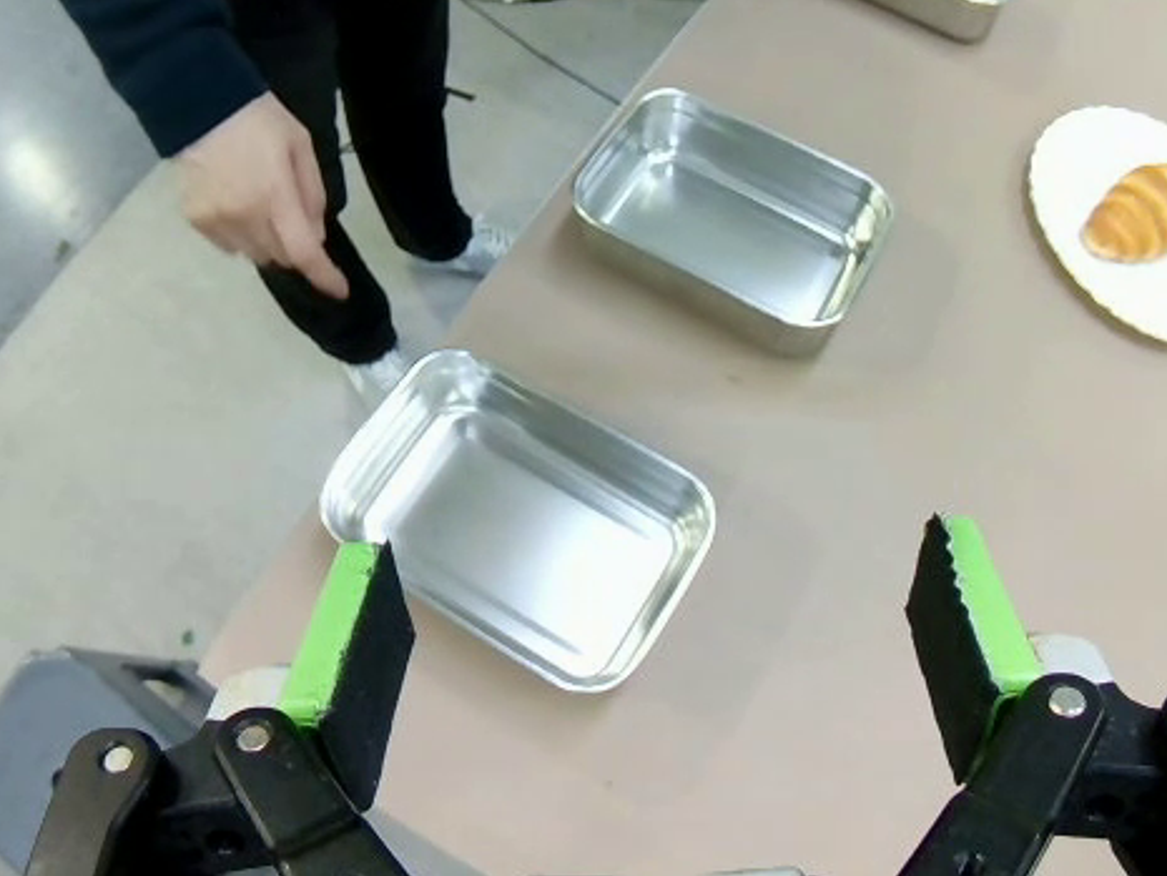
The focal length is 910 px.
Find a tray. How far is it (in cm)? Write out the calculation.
Pixel: (545, 530)
Edge pixels: (454, 619), (578, 416)
Size in the image = sqrt((578 - 454)^2 + (619 - 416)^2) = 238 px
Real size: about 13.0 cm
Distance = focal length * real size / size in the image = 910 * 13.0 / 238 = 49.7 cm
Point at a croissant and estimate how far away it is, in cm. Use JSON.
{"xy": [1148, 212], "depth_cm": 58.2}
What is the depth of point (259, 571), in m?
1.382
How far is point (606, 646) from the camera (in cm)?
46.7
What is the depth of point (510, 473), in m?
0.517
